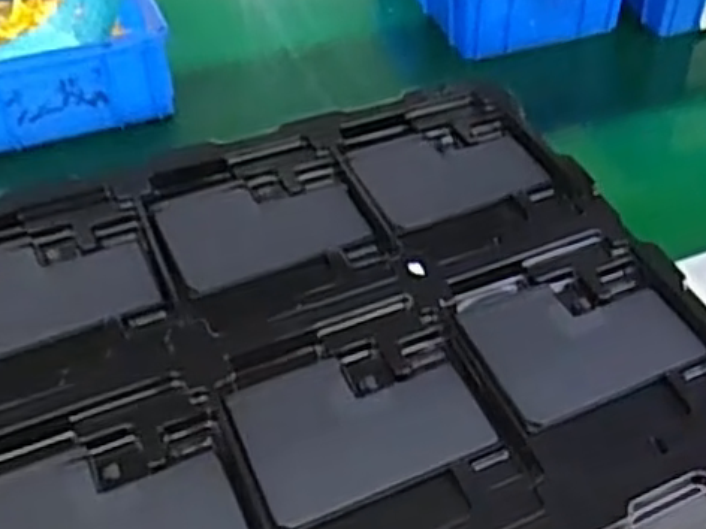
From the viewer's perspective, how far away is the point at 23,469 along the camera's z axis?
36.2 centimetres

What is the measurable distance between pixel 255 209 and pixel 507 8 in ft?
0.83

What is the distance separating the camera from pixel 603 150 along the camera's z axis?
717 millimetres

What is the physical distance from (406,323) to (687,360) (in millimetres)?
122

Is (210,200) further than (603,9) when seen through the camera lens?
No

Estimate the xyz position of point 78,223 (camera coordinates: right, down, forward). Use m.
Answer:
(-0.130, -0.020, 0.463)

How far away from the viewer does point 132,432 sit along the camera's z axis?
372 millimetres

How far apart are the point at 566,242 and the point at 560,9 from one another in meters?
0.26

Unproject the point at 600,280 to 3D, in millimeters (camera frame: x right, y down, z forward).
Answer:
(115, 7, 415)

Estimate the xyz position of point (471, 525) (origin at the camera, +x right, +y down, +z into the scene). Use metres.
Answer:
(0.043, 0.093, 0.327)

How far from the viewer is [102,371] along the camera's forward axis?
39.4 centimetres

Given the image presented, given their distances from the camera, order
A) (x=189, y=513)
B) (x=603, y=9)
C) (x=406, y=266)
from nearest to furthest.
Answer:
(x=189, y=513) < (x=406, y=266) < (x=603, y=9)

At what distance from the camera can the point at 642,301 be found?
1.330 feet

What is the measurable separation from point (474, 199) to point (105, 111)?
241 millimetres

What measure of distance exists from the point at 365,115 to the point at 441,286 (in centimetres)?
13.7

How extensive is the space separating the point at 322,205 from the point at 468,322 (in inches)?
4.28

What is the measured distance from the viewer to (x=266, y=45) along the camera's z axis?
25.84 inches

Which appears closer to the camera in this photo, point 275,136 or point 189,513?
point 189,513

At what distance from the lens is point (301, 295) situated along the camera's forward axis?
41.8cm

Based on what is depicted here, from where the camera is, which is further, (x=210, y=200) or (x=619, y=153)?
(x=619, y=153)

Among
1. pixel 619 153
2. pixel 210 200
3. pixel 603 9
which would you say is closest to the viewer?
pixel 210 200

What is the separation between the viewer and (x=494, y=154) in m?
0.49

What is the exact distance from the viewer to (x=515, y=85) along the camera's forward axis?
0.67 metres
